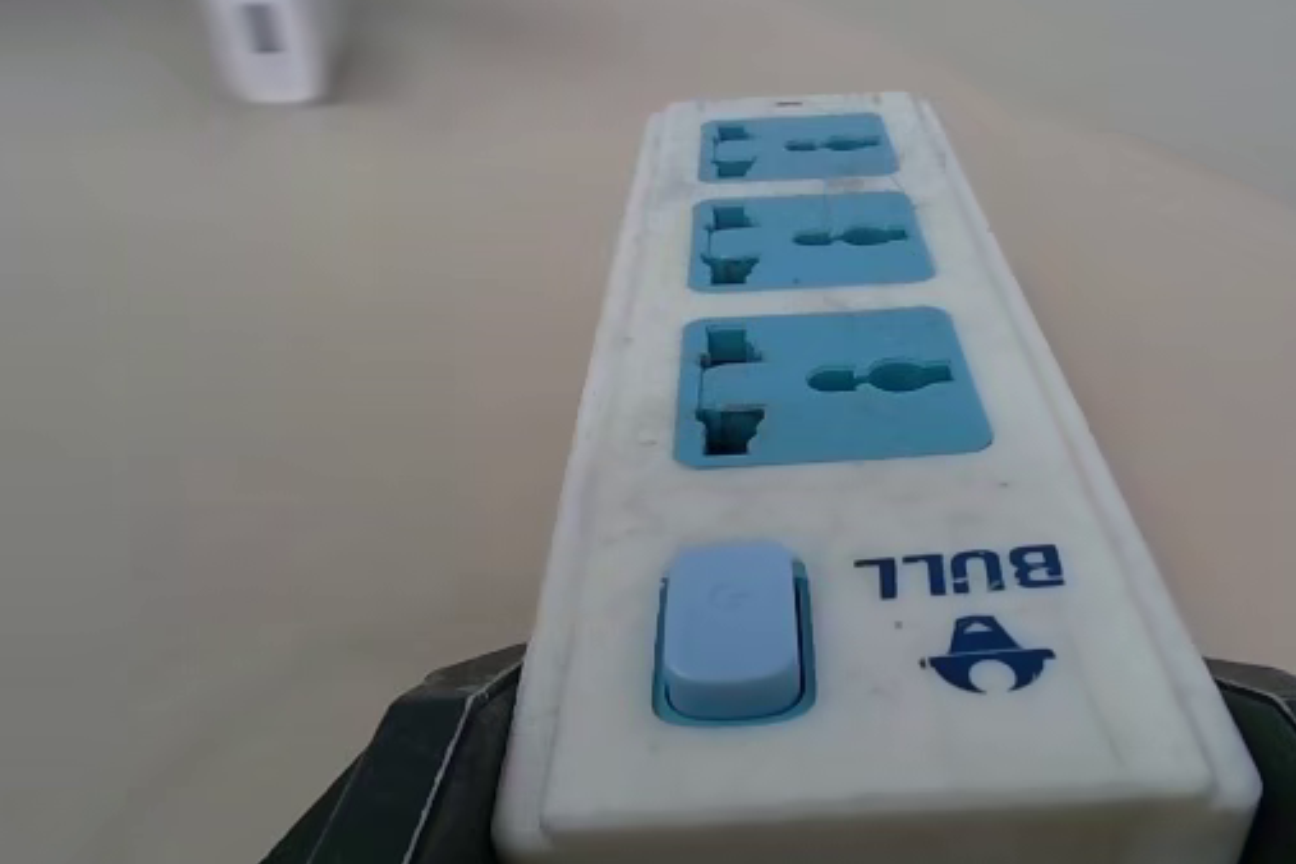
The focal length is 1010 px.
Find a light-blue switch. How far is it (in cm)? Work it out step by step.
Pixel: (734, 665)
Edge pixels: (663, 636), (798, 627)
Apparent span = sqrt((798 - 663)^2 + (636 - 627)^2) = 135 px
Physical span: about 1.0 cm
Depth = focal length * physical span / apparent span = 1010 * 1.0 / 135 = 7.5 cm
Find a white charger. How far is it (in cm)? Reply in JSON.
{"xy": [875, 747], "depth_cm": 7.1}
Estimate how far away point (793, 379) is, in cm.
10.9
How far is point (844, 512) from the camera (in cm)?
9.0
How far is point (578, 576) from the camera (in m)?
0.09
